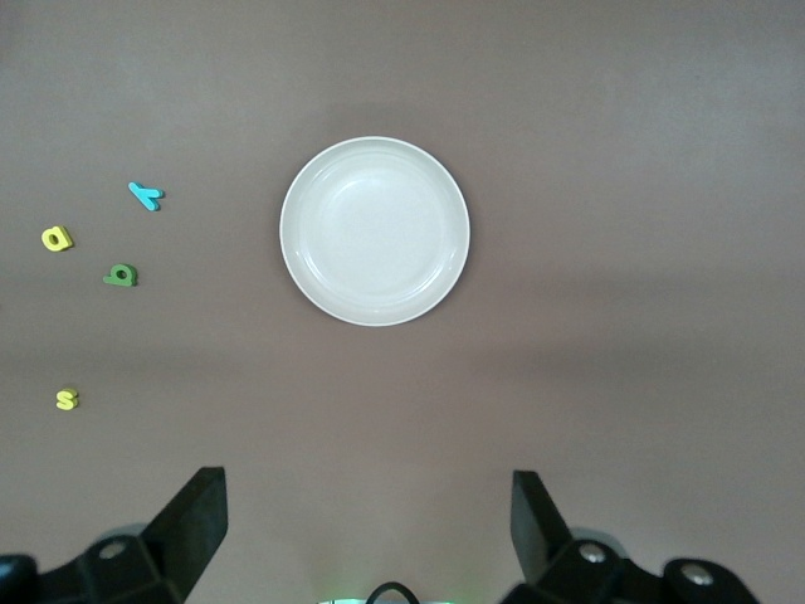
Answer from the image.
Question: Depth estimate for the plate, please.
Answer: Approximately 52.3 centimetres.

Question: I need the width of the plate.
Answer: Looks like 19.8 centimetres.

